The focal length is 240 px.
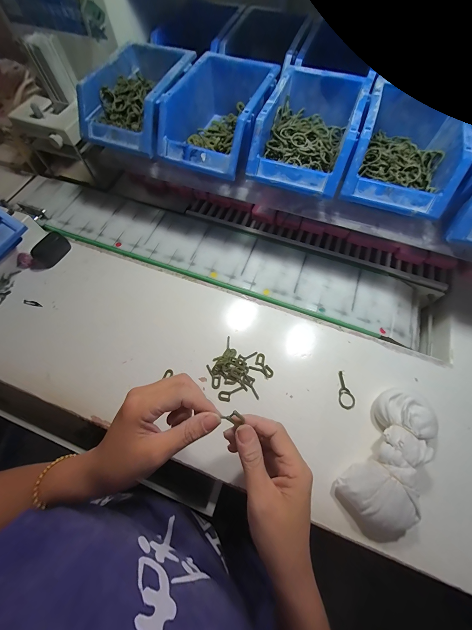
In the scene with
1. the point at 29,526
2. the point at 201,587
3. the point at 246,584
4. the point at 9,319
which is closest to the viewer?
the point at 29,526

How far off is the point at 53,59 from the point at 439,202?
24.73 inches

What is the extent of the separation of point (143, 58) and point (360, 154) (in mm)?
373

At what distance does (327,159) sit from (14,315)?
0.547 metres

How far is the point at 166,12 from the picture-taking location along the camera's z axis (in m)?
0.411

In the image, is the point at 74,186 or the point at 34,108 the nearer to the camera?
the point at 34,108

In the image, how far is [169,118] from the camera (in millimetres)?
332

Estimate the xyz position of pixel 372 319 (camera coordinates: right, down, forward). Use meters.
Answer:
(0.218, 0.007, 0.381)

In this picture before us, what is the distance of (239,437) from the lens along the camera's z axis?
0.220 m

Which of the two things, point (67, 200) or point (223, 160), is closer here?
point (223, 160)

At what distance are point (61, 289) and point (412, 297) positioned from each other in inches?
23.85

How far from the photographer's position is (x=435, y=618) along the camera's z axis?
869 millimetres

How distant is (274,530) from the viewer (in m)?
0.187

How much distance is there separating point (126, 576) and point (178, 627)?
53 millimetres

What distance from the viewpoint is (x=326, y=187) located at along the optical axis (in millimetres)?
309

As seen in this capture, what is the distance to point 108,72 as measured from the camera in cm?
35.8

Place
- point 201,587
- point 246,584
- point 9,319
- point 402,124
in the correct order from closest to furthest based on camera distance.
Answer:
point 201,587 → point 246,584 → point 402,124 → point 9,319

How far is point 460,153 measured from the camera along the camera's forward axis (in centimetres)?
27.3

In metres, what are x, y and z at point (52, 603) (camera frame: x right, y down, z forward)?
(-0.124, 0.194, 0.161)

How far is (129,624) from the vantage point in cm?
17.3

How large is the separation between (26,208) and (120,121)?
27.0cm

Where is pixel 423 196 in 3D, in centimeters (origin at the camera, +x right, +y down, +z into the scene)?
(22.9, -14.4, 29.2)

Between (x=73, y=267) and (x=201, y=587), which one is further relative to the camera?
(x=73, y=267)
